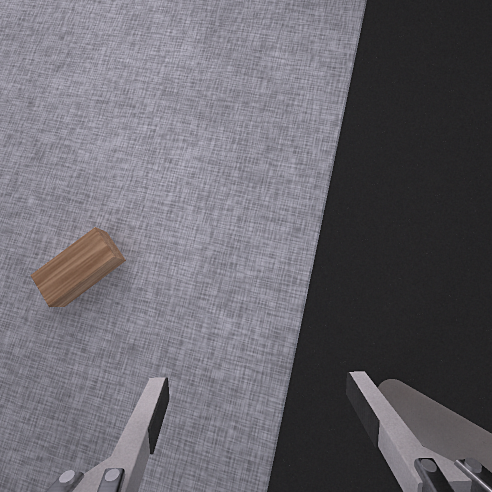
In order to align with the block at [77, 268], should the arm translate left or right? Left, no doubt.
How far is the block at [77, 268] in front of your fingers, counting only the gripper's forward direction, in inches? Around 3.8 inches forward.
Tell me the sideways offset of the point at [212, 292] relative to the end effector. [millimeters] 30 millimeters to the left, more or less.
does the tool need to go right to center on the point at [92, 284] no
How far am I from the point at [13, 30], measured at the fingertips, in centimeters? It's 42.6 centimeters.
